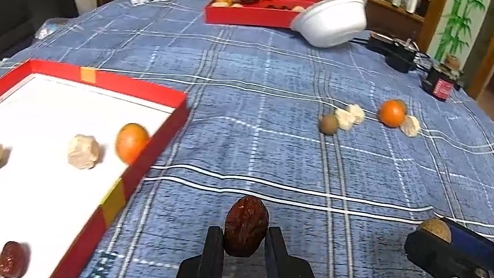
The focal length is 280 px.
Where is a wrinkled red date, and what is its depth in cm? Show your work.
Pixel: (247, 226)
Opposite edges: (235, 257), (255, 197)
Apparent size = √((255 − 235)² + (257 − 197)²) = 63 px
Actual size ≈ 2.9 cm
Depth = focal length × actual size ÷ apparent size = 280 × 2.9 ÷ 63 = 12.9 cm
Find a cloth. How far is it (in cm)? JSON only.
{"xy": [282, 116], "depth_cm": 29.2}
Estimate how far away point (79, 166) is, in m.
0.201
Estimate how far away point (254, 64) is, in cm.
36.7
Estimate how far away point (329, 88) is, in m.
0.351
